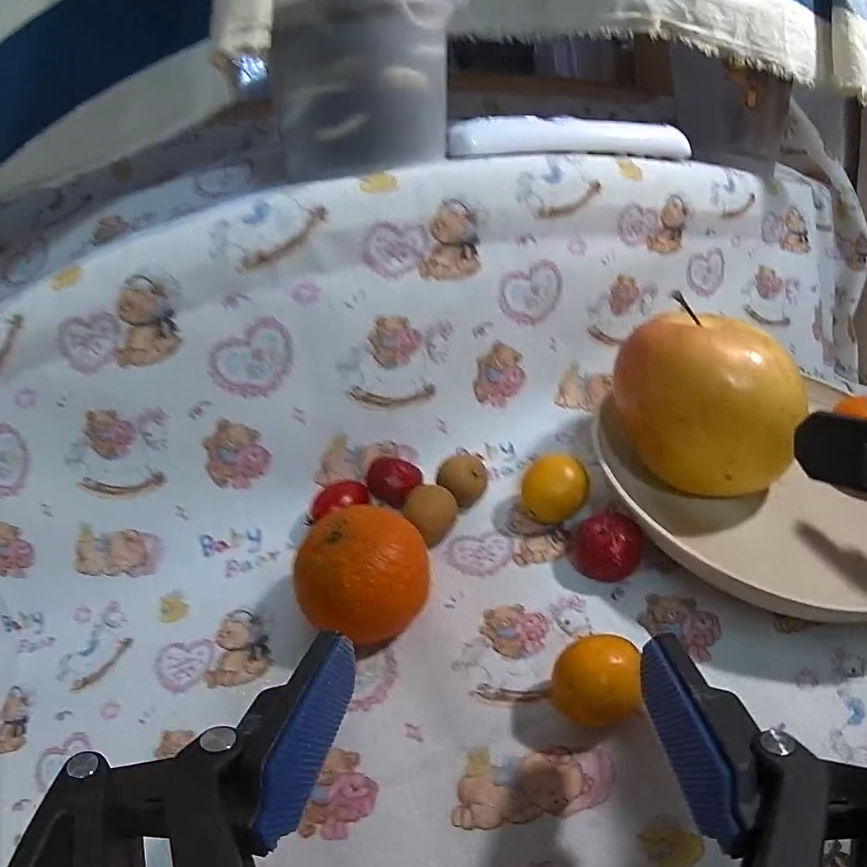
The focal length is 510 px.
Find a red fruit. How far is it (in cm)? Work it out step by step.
Pixel: (607, 549)
Edges: (576, 531), (640, 563)
Span in pixels = √((640 - 576)² + (563 - 531)²) = 72 px
True span ≈ 2.7 cm
Distance from the camera = focal length · true span / span in pixels = 510 · 2.7 / 72 = 19.1 cm
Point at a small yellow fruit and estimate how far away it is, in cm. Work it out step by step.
Pixel: (557, 486)
Edges: (555, 454), (555, 524)
Span in pixels = 524 - 454 = 70 px
True span ≈ 2.9 cm
Distance from the camera = focal length · true span / span in pixels = 510 · 2.9 / 70 = 21.1 cm
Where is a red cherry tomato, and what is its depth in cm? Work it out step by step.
Pixel: (351, 489)
Edges: (310, 507), (366, 487)
Span in pixels = √((366 - 310)² + (507 - 487)²) = 59 px
True span ≈ 2.6 cm
Distance from the camera = focal length · true span / span in pixels = 510 · 2.6 / 59 = 22.5 cm
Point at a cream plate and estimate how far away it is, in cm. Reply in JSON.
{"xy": [804, 549], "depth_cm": 18.9}
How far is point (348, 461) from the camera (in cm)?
22.9
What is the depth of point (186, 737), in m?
0.14
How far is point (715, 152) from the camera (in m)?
0.26
